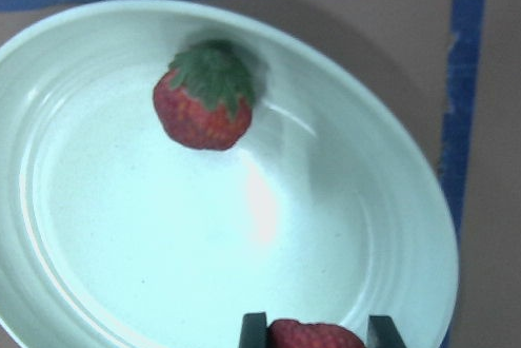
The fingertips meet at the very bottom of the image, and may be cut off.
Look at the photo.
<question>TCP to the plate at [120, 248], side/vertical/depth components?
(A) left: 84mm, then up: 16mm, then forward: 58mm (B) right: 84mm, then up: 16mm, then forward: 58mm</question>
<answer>(A)</answer>
